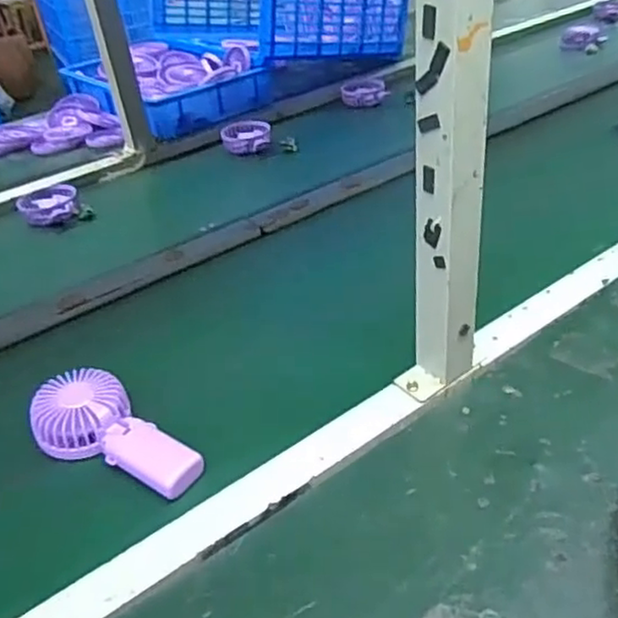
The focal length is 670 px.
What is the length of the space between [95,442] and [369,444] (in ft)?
0.852

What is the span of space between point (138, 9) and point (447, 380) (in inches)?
58.45

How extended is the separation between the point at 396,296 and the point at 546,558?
38.7 cm

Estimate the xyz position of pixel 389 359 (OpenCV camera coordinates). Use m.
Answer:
(0.096, 0.060, 0.799)

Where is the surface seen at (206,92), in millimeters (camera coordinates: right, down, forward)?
(-208, -440, 1358)

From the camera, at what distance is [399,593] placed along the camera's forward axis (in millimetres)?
491

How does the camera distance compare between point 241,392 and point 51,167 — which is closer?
point 241,392

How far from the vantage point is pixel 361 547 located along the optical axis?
522 millimetres

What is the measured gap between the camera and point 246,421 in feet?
2.452

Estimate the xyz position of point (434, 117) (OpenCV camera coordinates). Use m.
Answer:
(0.098, -0.149, 0.516)

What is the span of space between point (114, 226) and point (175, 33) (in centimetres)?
93.2

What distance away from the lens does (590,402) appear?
62.7cm

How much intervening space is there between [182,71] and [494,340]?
1.088 metres

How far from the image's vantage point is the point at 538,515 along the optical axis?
1.752ft

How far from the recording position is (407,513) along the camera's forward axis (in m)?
0.544

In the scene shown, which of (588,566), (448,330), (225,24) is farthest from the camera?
(225,24)

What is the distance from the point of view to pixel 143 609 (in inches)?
19.90

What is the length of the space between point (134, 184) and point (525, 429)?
859mm

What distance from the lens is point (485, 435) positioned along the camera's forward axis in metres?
0.605

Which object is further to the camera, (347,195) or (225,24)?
(225,24)

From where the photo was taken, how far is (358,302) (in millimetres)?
818

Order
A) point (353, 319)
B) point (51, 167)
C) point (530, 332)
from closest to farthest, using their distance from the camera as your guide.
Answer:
point (530, 332) < point (353, 319) < point (51, 167)
